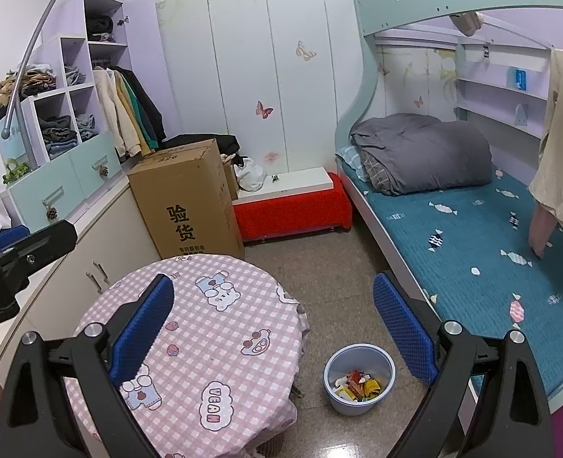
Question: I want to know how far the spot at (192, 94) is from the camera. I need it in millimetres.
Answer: 1591mm

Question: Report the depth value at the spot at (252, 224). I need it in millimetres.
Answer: 1764mm

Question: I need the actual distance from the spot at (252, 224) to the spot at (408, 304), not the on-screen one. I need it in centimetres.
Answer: 169.3cm

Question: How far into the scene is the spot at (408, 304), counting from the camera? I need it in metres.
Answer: 0.090m

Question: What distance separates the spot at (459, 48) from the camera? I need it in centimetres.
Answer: 136.3cm

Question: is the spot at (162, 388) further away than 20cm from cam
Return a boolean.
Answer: true

